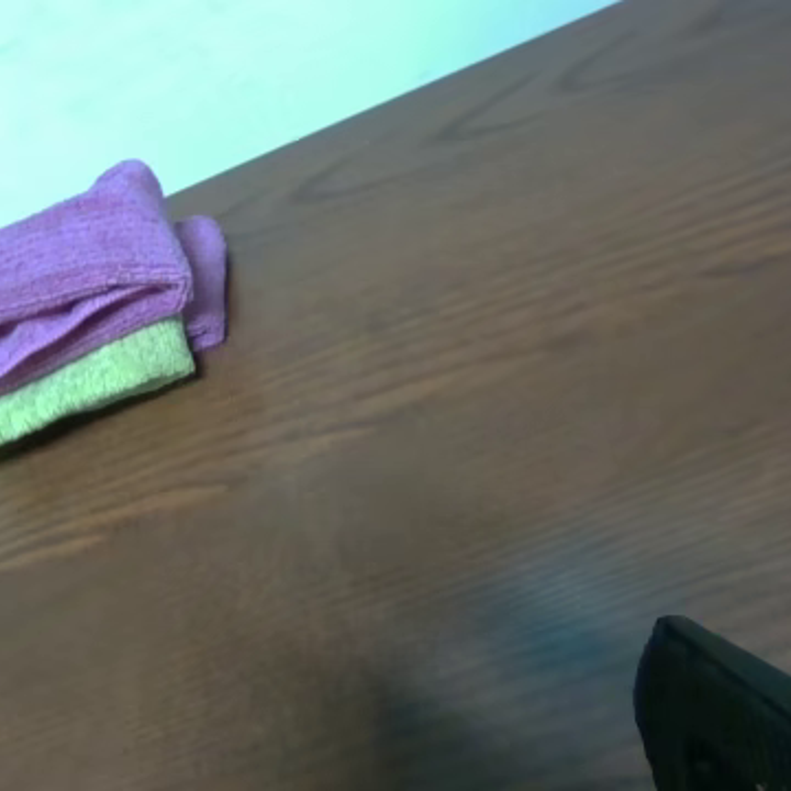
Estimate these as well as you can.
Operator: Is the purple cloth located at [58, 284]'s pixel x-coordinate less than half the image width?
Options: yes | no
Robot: yes
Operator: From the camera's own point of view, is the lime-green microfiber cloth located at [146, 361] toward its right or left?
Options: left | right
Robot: left
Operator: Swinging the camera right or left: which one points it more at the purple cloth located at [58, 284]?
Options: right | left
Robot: left
